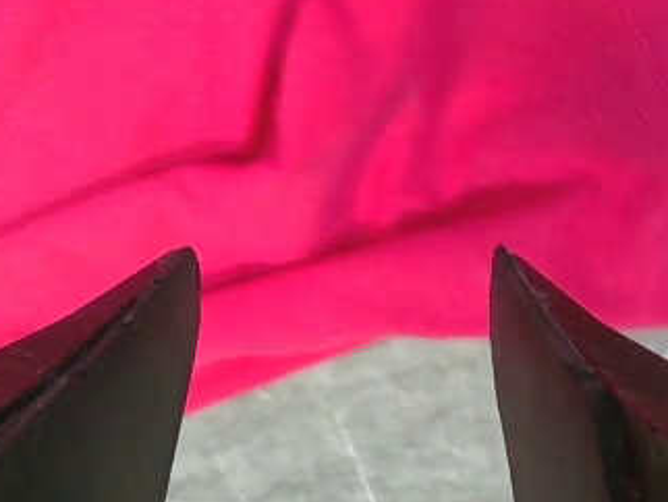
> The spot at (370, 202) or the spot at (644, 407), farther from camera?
spot at (370, 202)
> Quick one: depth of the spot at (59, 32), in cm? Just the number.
20.6
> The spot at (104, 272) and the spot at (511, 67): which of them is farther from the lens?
spot at (104, 272)
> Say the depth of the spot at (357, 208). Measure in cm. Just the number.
20.9
